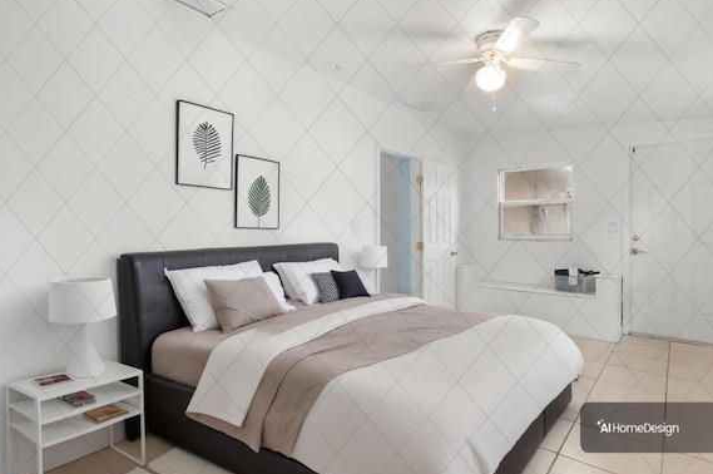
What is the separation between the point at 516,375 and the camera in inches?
79.6

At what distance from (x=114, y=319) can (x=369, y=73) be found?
8.40 feet

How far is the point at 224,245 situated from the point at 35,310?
114 cm

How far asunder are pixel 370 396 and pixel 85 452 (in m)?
1.71

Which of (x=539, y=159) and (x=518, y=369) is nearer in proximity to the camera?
(x=518, y=369)

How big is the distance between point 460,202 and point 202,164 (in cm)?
376

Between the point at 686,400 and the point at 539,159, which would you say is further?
the point at 539,159

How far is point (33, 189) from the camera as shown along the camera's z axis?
7.14ft

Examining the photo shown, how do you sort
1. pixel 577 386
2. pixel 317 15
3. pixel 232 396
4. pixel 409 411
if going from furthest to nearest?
1. pixel 577 386
2. pixel 317 15
3. pixel 232 396
4. pixel 409 411

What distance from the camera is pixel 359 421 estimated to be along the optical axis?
5.30 ft

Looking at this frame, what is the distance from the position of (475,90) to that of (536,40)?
117 centimetres

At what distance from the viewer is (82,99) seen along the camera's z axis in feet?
7.70

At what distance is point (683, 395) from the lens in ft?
10.0

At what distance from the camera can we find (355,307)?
2.87 m

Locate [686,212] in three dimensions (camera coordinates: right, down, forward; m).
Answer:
(3.41, -0.25, 4.48)

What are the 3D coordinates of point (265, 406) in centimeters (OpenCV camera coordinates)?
(-39, 72, 189)

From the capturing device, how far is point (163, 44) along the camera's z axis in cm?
267

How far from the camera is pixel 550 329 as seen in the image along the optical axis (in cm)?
272

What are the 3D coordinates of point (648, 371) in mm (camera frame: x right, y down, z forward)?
(2403, 1109, 3569)

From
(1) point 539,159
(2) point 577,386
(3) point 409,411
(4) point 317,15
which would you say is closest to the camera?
(3) point 409,411

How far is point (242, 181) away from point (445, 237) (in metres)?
2.92

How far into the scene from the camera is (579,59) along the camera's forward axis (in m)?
3.14
